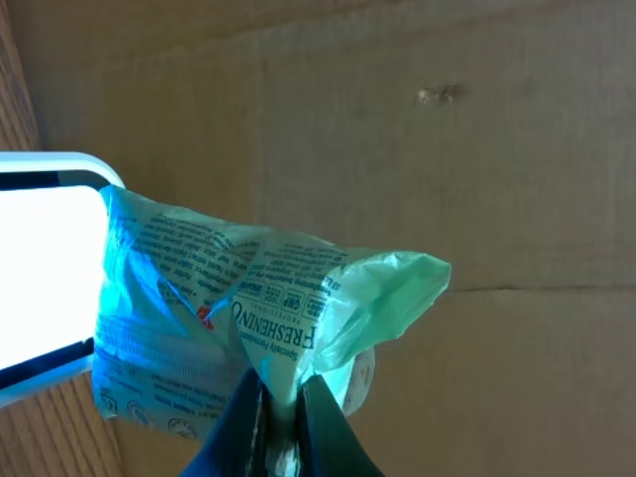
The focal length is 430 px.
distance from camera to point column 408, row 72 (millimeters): 205
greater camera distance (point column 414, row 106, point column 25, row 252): point column 414, row 106
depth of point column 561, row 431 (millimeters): 231
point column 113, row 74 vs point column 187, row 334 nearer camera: point column 187, row 334
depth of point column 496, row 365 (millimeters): 230
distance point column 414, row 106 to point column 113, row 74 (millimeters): 166
